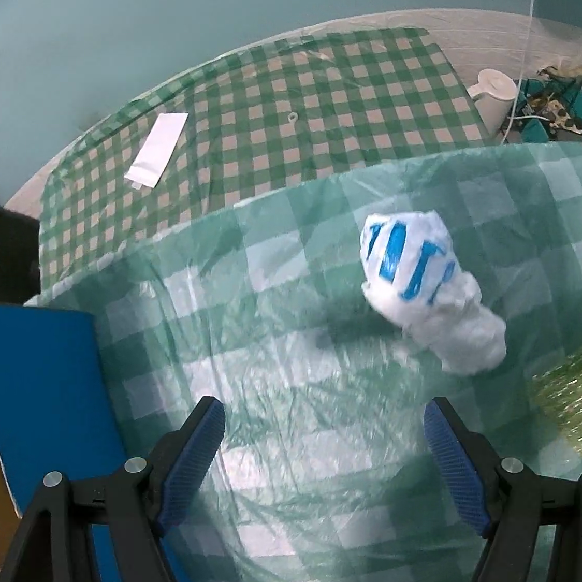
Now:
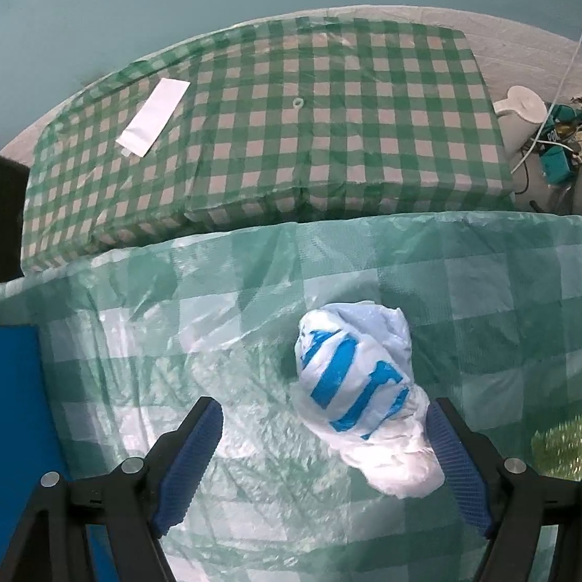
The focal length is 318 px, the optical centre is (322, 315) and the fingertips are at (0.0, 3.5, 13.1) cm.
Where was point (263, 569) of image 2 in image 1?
[350, 512]
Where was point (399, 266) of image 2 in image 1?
[423, 190]
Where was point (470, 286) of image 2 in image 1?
[481, 198]
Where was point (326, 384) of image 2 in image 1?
[388, 263]
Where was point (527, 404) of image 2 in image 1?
[553, 287]
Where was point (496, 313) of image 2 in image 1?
[506, 216]
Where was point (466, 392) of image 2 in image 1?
[500, 281]
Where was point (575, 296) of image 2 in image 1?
[565, 199]
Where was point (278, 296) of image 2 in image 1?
[334, 227]
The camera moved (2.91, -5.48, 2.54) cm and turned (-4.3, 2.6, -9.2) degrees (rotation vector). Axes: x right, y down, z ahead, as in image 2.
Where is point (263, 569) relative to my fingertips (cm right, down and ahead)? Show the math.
Same point in image 1: (350, 512)
Lens distortion: too large to triangulate
Depth by eye ≈ 15.6 cm
Right of the camera ≈ -3.9 cm
Down from the camera ≈ 16.6 cm
From the fingertips = (right, down, depth) - fingertips = (-3.9, 16.6, 15.6) - (0.0, 3.5, 13.1) = (-3.9, 13.1, 2.5) cm
Would the fingertips close on that exact spot? no
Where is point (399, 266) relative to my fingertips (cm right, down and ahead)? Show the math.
Same point in image 1: (423, 190)
Lens distortion: too large to triangulate
Depth by eye ≈ 14.7 cm
Right of the camera = (x - centre x) · depth / focal length = (399 - 322) · 14.7 / 318 = 3.6 cm
Down from the camera = (y - centre y) · depth / focal length = (266 - 315) · 14.7 / 318 = -2.3 cm
From the fingertips = (right, down, depth) - fingertips = (3.6, -2.3, 14.7) - (0.0, 3.5, 13.1) = (3.6, -5.8, 1.6) cm
Would the fingertips close on that exact spot? no
